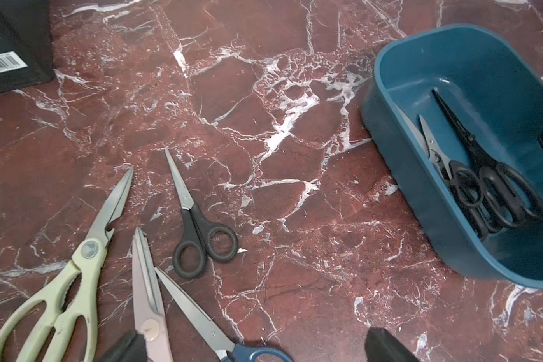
Up-down offset from the TCP line to the white barcode sticker, per the wrist camera?

7.7 cm up

How far is it, along the gripper's heading, from the fingertips to the cream scissors at (88, 258)?

12.8 cm

I need the distance between the fingertips and the blue-handled scissors at (238, 357).

15.3 cm

how much left or right till im lined up with the white barcode sticker

26.8 cm to the left

What advance is still needed to bring the fingertips level with the white barcode sticker?

24.5 cm

Is the target, the cream scissors at (88, 258), left or right of where the fingers are?

Left

